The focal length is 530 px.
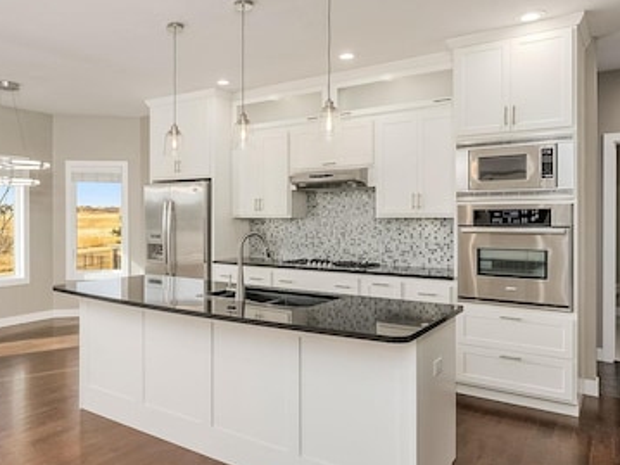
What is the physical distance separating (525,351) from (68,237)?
556 cm

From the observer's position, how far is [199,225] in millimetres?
5542

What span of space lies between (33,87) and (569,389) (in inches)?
220

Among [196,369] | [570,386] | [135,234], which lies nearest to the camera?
[196,369]

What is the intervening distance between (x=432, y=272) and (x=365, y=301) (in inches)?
69.8

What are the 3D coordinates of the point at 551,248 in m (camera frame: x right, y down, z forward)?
(1.69, 0.10, 3.96)

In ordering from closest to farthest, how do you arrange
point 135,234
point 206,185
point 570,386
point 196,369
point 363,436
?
point 363,436, point 196,369, point 570,386, point 206,185, point 135,234

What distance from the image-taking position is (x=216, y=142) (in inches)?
220

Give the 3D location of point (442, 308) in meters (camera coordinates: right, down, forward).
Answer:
(0.69, 0.40, 2.92)

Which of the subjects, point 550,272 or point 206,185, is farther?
point 206,185

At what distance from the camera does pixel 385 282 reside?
4569mm

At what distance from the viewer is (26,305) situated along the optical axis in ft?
21.3

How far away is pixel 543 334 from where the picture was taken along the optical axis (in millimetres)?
3992

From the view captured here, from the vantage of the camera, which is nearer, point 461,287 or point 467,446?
point 467,446

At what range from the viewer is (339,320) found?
2.53m

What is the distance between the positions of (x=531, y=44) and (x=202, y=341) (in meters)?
3.11

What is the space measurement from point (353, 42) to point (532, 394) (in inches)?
116

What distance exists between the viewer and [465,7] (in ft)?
11.8

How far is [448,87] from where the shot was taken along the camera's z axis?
14.9 ft

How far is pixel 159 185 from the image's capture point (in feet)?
19.2

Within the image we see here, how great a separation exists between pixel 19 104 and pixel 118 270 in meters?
2.49

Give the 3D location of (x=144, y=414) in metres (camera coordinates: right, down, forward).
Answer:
(-1.09, 1.18, 3.36)

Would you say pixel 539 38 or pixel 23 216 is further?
pixel 23 216
